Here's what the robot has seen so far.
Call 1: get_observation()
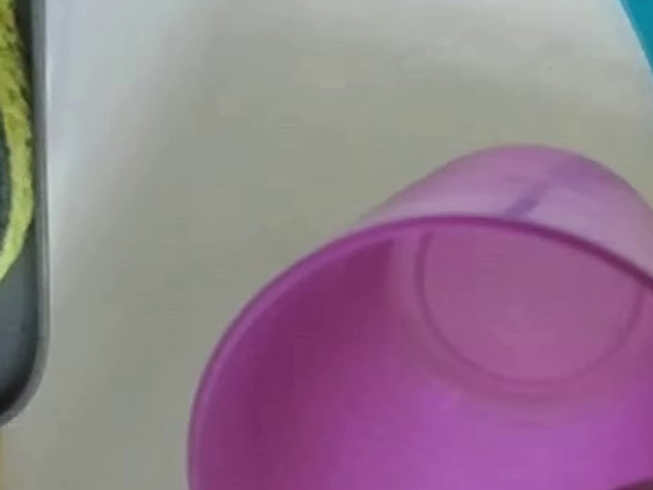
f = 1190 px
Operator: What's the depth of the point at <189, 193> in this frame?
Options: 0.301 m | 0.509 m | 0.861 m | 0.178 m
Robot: 0.509 m
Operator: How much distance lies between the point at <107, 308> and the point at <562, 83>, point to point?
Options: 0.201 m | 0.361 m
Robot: 0.201 m
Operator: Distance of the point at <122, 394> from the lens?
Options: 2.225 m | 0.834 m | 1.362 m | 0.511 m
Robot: 0.511 m
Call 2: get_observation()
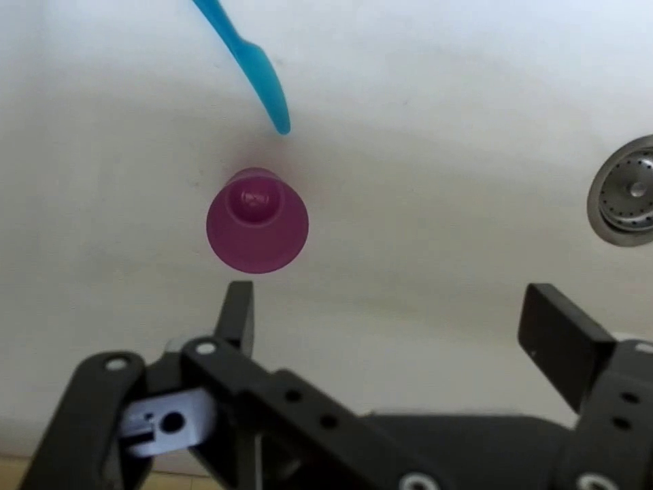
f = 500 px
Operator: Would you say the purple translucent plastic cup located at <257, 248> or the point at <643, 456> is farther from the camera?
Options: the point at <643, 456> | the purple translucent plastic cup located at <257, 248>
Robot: the purple translucent plastic cup located at <257, 248>
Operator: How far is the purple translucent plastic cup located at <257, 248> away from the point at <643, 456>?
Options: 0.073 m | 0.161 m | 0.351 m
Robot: 0.351 m
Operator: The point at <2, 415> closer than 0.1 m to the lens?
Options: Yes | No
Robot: No
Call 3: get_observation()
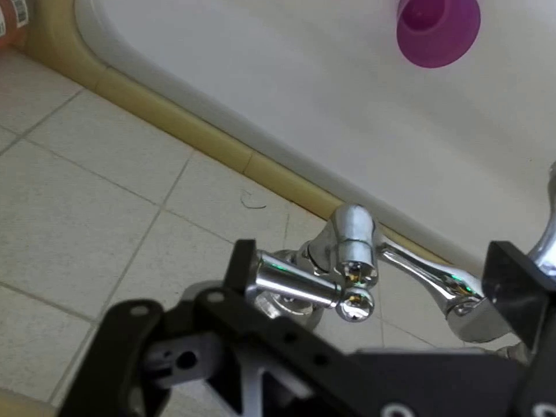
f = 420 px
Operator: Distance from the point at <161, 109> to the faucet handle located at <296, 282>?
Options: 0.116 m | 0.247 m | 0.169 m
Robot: 0.247 m
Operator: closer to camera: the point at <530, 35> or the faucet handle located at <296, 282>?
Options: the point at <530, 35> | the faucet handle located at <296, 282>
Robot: the faucet handle located at <296, 282>
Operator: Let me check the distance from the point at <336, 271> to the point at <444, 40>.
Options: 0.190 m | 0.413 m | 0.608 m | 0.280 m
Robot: 0.280 m
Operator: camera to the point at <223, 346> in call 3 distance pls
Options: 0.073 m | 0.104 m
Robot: 0.104 m
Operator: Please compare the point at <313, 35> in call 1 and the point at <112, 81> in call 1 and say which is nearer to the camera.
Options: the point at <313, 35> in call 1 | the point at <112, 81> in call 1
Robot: the point at <112, 81> in call 1
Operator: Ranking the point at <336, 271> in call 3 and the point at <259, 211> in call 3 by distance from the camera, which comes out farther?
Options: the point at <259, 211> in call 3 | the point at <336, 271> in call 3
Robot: the point at <259, 211> in call 3
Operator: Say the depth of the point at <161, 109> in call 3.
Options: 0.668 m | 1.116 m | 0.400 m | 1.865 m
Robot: 0.400 m
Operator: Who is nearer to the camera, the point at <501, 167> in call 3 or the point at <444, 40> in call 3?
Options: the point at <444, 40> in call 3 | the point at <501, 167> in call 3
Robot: the point at <444, 40> in call 3
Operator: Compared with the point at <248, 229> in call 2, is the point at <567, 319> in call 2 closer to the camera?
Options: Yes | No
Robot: Yes
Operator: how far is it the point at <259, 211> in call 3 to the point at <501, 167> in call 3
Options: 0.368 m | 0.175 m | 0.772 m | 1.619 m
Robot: 0.368 m
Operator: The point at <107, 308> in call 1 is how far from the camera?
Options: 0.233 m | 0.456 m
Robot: 0.456 m
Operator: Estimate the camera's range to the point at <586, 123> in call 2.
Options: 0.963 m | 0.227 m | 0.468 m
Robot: 0.468 m
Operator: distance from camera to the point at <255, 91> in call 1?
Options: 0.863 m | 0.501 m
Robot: 0.501 m
